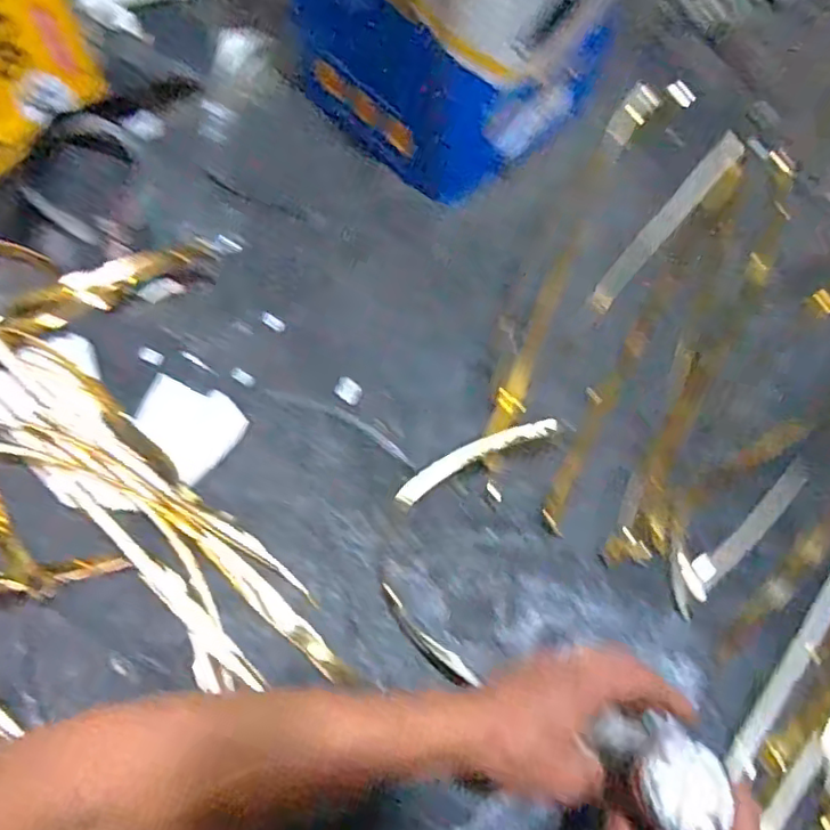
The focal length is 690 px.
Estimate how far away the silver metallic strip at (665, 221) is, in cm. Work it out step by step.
Opposite edges: (738, 138), (591, 307)
Actual size ≈ 22.6 cm
Apparent size = √((738 - 591)² + (307 - 138)²) = 224 px
Distance = focal length · actual size / apparent size = 690 · 22.6 / 224 = 69.6 cm
